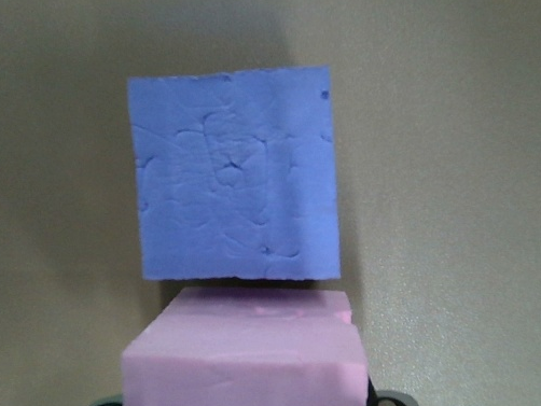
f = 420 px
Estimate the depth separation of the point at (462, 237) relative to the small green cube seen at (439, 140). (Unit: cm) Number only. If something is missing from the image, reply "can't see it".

can't see it

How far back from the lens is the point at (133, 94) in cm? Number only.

12.2

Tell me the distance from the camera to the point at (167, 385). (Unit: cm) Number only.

10.4

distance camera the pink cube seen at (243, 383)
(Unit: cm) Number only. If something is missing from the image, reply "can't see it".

10.3

